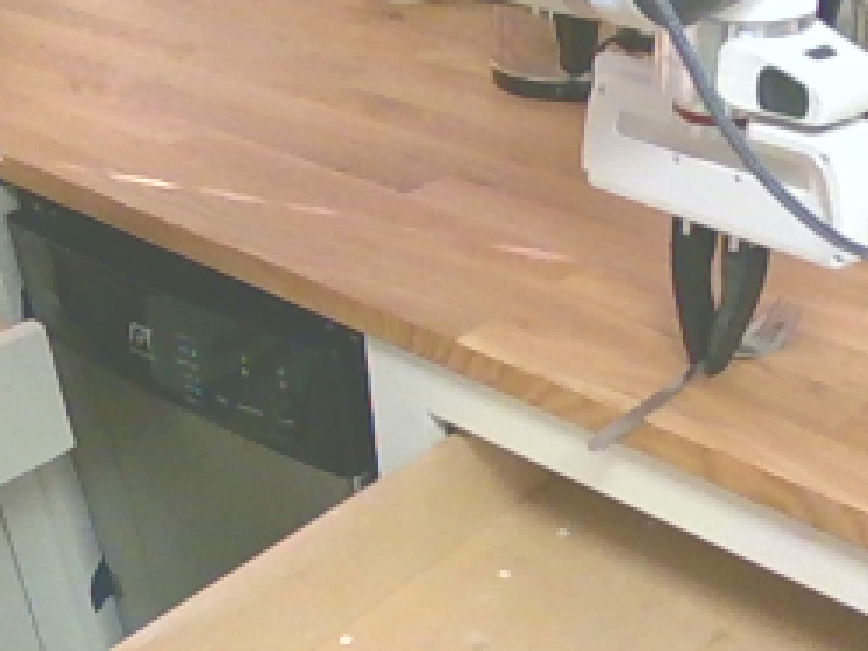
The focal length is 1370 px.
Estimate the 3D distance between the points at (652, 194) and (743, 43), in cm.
12.7
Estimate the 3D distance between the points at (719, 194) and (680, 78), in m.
0.074
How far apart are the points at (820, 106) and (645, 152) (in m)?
0.141
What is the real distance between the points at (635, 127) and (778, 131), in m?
0.116
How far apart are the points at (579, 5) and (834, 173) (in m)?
0.157
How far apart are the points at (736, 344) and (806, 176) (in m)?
0.123
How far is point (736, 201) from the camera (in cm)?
76.4
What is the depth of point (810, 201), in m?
0.727
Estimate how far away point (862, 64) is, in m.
0.713
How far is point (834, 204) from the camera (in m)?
0.712
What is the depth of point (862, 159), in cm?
70.6
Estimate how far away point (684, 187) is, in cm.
78.9
